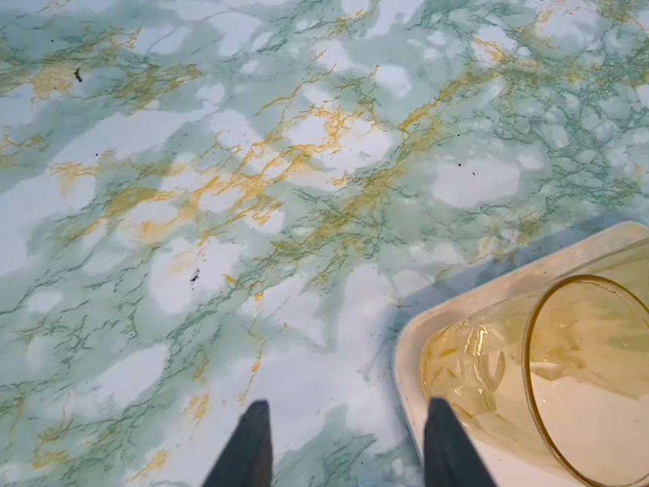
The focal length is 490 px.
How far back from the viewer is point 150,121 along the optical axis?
340mm

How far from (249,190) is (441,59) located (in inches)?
8.31

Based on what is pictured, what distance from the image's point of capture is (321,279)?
1.150 feet

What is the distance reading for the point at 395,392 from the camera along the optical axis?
347mm

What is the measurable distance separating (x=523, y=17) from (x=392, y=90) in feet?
0.587

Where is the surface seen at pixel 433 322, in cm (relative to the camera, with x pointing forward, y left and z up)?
(35.8, -7.9, -5.0)

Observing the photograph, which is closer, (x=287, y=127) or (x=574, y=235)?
(x=287, y=127)

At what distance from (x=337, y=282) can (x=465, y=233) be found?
0.113m

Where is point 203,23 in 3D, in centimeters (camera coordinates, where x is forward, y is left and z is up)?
(36.5, 9.5, 16.4)

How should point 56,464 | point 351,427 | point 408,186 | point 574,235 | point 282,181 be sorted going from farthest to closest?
1. point 574,235
2. point 408,186
3. point 282,181
4. point 351,427
5. point 56,464

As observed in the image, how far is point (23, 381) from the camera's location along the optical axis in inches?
11.59

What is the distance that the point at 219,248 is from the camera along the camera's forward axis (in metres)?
0.336

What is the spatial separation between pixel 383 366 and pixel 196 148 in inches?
7.57

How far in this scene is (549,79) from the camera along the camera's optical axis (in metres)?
0.448

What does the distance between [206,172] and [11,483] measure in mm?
191

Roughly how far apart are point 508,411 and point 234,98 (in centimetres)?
26.3

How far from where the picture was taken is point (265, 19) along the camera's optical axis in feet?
1.247

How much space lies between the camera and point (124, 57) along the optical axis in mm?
344

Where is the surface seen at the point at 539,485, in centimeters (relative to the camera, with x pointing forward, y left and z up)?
(35.9, -14.7, -15.0)

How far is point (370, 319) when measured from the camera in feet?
1.159

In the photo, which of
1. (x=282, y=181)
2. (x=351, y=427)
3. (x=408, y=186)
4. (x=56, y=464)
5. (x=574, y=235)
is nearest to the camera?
(x=56, y=464)

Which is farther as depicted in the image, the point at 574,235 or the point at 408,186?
the point at 574,235

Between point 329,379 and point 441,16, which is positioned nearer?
point 329,379
